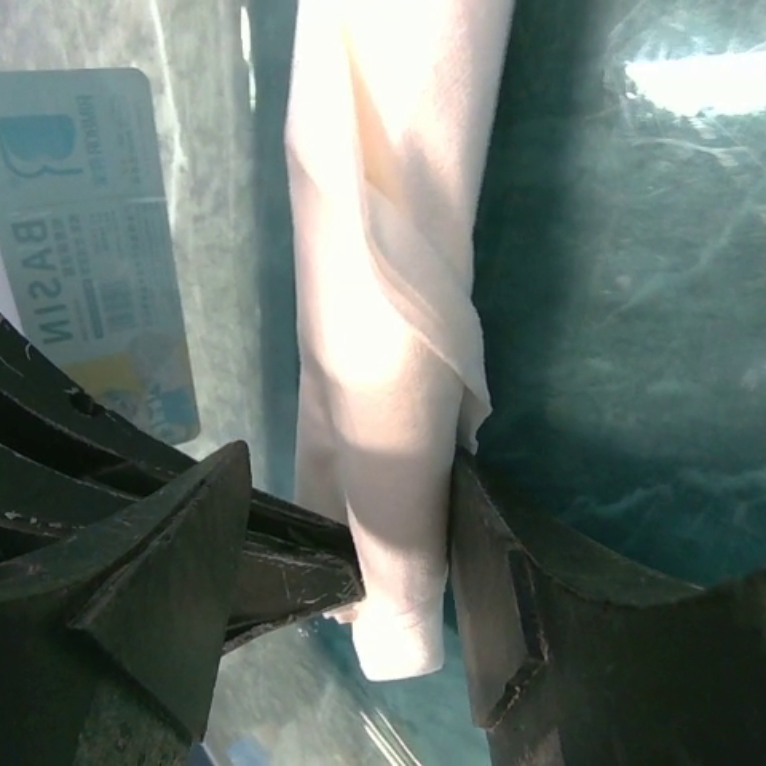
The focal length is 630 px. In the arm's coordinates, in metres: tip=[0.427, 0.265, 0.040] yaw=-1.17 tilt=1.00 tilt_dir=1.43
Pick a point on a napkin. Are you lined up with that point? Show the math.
Napkin: at (393, 94)
Spot straight below the gripper: (342, 457)
Gap right in the picture ≈ 0.018 m
Gap up in the picture ≈ 0.078 m
Picture right, in the arm's axes = (cos(yaw), sin(yaw)) = (cos(-1.17), sin(-1.17)) = (0.390, -0.921)
Picture up, in the arm's axes = (-sin(yaw), cos(yaw)) = (0.921, 0.390)
Move = gap right × picture right + gap up × picture up = 0.018 × (0.390, -0.921) + 0.078 × (0.921, 0.390) = (0.079, 0.014) m
Target = tip + move = (0.427, 0.265) + (0.079, 0.014) = (0.506, 0.279) m
Distance to move = √(0.079² + 0.014²) = 0.080 m
Lined up (within 0.02 m)? 0.080 ≥ 0.02, so no
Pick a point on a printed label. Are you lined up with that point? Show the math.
Printed label: at (63, 142)
Spot straight below the gripper: (342, 457)
Gap right in the picture ≈ -0.084 m
Gap up in the picture ≈ 0.067 m
Picture right, in the arm's axes = (cos(yaw), sin(yaw)) = (cos(-1.17), sin(-1.17)) = (0.390, -0.921)
Picture up, in the arm's axes = (-sin(yaw), cos(yaw)) = (0.921, 0.390)
Move = gap right × picture right + gap up × picture up = -0.084 × (0.390, -0.921) + 0.067 × (0.921, 0.390) = (0.029, 0.103) m
Target = tip + move = (0.427, 0.265) + (0.029, 0.103) = (0.456, 0.368) m
Distance to move = √(0.029² + 0.103²) = 0.107 m
Lined up (within 0.02 m)? 0.107 ≥ 0.02, so no
